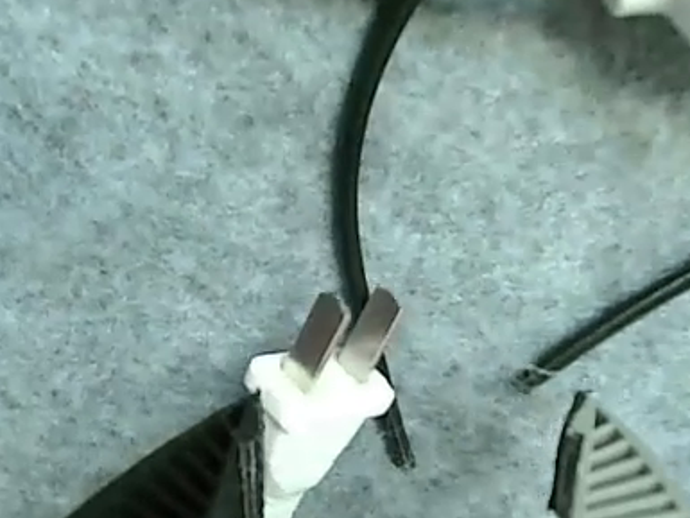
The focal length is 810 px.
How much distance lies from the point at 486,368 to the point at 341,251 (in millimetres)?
33

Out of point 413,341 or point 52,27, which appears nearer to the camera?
point 52,27

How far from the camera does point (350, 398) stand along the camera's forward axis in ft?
0.41

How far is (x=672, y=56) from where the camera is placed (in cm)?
12.1

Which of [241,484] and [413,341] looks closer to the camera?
[241,484]

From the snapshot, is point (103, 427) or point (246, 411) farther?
point (103, 427)

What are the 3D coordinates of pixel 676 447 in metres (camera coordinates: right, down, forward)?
(0.059, 0.034, 0.147)

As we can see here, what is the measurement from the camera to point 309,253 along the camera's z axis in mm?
130

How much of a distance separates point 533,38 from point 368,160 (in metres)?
0.03

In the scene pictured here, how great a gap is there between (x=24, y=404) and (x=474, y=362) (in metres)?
0.08

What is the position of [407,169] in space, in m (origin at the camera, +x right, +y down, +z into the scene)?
(0.010, -0.014, 0.125)

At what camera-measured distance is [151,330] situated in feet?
0.44

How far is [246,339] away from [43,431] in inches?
1.62

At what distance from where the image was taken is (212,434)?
11.3 centimetres

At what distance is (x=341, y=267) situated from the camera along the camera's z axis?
0.13 metres

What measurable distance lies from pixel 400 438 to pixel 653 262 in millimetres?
51

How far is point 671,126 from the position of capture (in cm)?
12.5

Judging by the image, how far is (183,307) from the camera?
133mm

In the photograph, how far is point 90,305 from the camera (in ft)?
0.43

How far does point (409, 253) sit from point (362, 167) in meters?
0.02

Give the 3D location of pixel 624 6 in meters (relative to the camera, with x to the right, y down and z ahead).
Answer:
(0.035, -0.032, 0.107)
